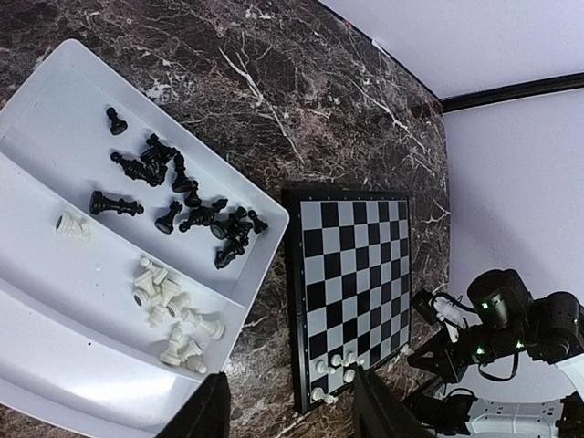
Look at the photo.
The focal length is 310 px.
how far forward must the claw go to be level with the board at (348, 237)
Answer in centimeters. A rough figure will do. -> 30 centimeters.
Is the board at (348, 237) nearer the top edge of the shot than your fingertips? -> Yes.
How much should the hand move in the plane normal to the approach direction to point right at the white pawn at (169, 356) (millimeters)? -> Left by 103 millimeters, then down by 120 millimeters.
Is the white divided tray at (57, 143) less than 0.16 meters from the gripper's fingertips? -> No.
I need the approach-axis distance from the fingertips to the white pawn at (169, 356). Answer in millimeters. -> 111 millimeters.
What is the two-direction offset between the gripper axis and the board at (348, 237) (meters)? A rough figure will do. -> Right by 0.08 meters, then down by 0.10 meters.
